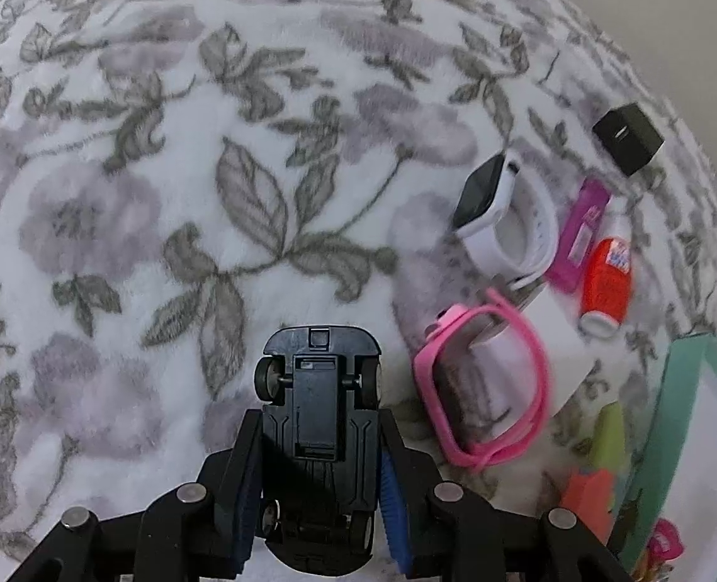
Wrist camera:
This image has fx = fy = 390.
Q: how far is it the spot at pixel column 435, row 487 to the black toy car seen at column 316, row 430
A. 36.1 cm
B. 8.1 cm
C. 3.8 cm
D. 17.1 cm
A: C
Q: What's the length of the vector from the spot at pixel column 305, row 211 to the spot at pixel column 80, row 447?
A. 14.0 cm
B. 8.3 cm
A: A
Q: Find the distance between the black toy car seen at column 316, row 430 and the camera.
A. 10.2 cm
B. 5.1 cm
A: A
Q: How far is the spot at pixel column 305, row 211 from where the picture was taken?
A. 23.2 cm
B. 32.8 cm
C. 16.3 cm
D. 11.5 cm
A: C
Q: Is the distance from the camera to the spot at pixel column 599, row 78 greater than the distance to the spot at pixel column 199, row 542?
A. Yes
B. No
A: A
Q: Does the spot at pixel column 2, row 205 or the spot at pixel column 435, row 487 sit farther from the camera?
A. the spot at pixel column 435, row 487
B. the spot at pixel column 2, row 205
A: B
